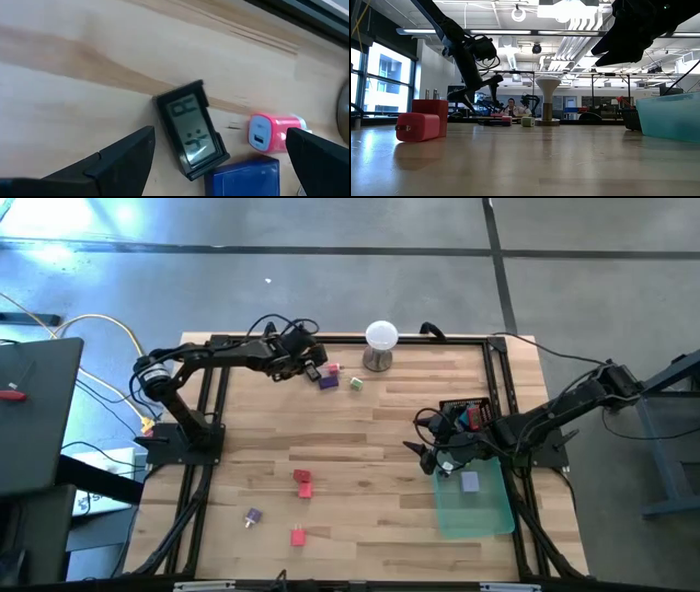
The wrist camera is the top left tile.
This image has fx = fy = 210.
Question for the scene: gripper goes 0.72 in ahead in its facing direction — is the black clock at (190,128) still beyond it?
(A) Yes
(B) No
A
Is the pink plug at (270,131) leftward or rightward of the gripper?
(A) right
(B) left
A
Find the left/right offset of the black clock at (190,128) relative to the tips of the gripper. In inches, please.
Left by 0.7 in
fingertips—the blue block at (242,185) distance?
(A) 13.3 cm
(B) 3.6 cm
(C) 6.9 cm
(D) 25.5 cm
C
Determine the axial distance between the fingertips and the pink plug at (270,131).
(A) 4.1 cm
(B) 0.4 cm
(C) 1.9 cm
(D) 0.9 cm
A
